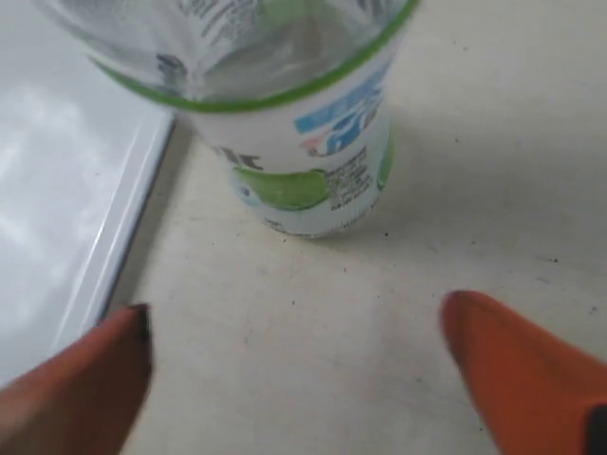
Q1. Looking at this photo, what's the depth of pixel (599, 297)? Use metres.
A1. 0.190 m

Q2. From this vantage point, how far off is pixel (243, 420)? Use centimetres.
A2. 19.6 cm

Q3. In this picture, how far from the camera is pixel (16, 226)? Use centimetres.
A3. 22.8 cm

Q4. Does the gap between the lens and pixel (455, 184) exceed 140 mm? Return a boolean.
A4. true

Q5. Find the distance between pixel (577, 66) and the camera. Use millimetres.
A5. 210 mm

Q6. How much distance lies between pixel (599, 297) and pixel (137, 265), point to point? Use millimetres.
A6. 198 mm

